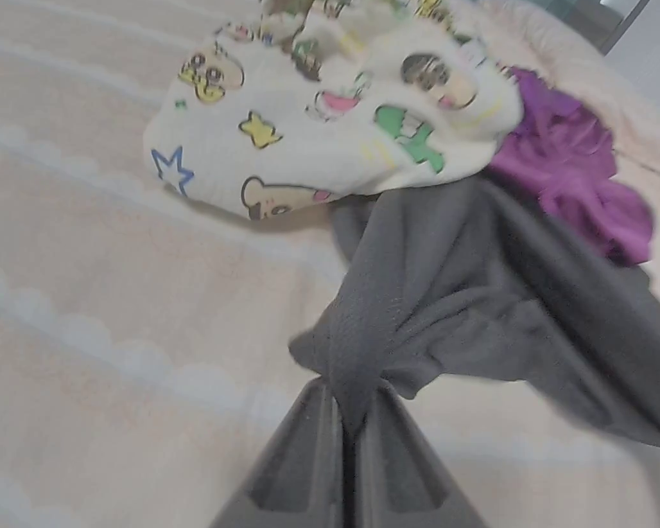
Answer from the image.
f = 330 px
How far away from the viewer does the point at (265, 124) sit? Use centimeters. 16.2
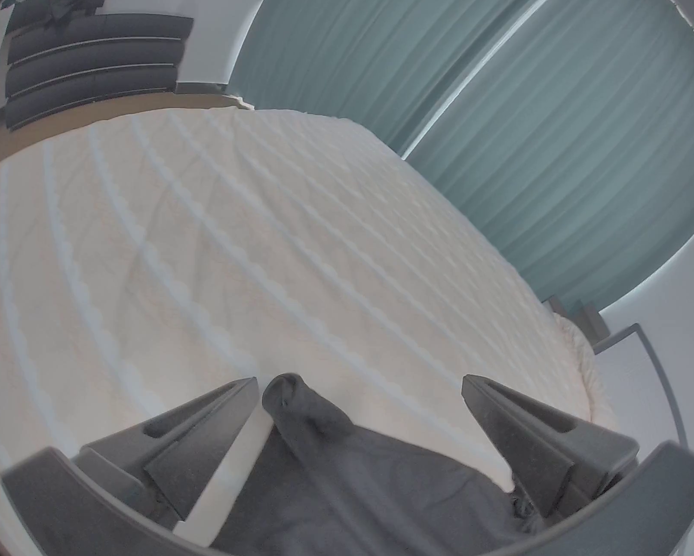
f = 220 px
How far away from the viewer does the point at (385, 88) sit? Use centimeters. 102.3
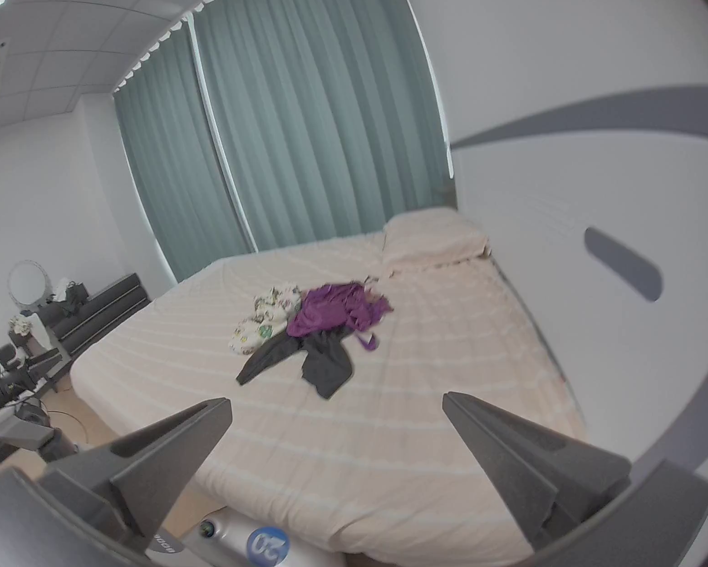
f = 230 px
How far away from the viewer does the point at (123, 276) sit? Use centimeters. 211.1
